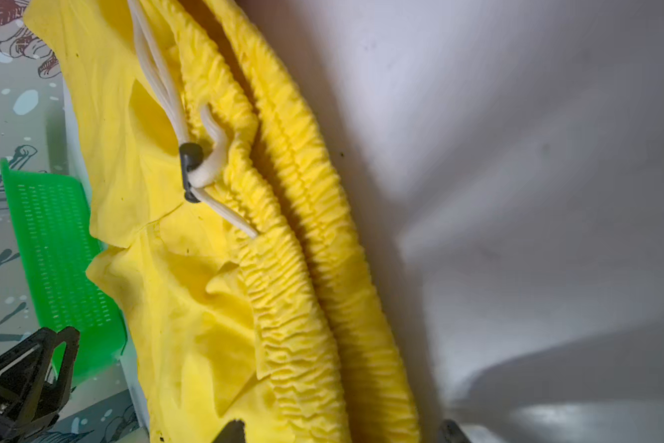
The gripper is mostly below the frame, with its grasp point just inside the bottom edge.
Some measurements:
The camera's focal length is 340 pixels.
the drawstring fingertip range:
9.7 cm
